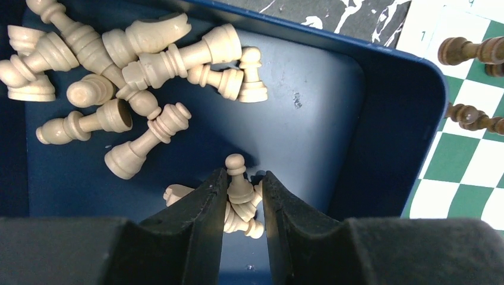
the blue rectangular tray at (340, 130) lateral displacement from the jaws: Right: 0.061 m
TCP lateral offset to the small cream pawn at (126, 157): Left: 0.059 m
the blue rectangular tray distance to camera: 0.163 m
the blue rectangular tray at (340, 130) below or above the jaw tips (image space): Above
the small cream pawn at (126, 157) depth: 0.130 m
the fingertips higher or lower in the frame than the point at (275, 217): Higher
